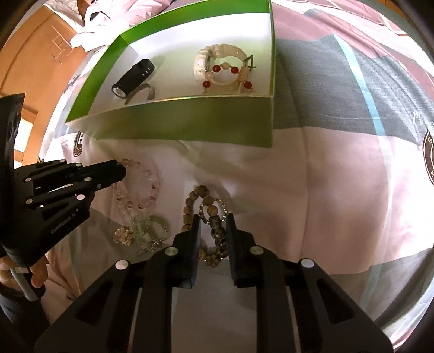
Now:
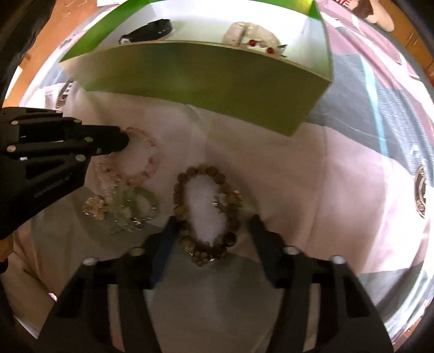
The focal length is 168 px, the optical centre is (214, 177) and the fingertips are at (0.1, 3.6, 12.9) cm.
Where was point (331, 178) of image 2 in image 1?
[318, 176]
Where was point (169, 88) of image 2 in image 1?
[160, 129]
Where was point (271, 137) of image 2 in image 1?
[252, 152]
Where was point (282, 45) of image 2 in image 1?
[248, 57]
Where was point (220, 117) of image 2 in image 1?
[205, 145]
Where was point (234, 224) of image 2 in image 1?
[220, 232]
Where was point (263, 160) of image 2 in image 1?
[246, 175]
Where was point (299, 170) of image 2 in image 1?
[281, 177]
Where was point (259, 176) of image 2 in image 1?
[245, 189]
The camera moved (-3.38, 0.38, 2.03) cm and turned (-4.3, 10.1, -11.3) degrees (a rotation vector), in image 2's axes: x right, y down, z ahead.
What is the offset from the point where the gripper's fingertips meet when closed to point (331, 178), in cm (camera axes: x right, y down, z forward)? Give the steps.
Match in image 1: (318, 176)
Lens distortion: too large to triangulate
Estimated depth ≈ 11.7 cm
Right of the camera ≈ 10.0 cm
Down from the camera ≈ 0.1 cm
From the fingertips = (right, down, depth) - fingertips = (10.0, 0.1, 11.7) - (0.1, 3.6, 12.9) = (9.9, -3.5, -1.2) cm
Between the fingers? no
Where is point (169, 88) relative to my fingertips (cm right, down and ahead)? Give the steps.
Match in image 1: (160, 129)
Lens distortion: noticeable, but triangulation still works here
With the camera's turn undone = (160, 129) rotated by (4.3, -10.1, 11.3) degrees = (136, 97)
Parallax in x = 136 - 169 = -33 px
Pixels from centre = 136 - 214 = -78 px
Depth = (focal length * move right - pixels from centre * move ahead) / parallax = (168 * (-3.38) - (-78) * 2.03) / (-33) = (-567.84 - (-158.34)) / (-33) = -409.5 / (-33) = 12.4 cm
Right of the camera ≈ -3.8 cm
Down from the camera ≈ -7.5 cm
From the fingertips = (right, down, depth) - fingertips = (-3.8, -7.5, 12.4) - (0.1, 3.6, 12.9) = (-3.9, -11.1, -0.5) cm
Between the fingers? no
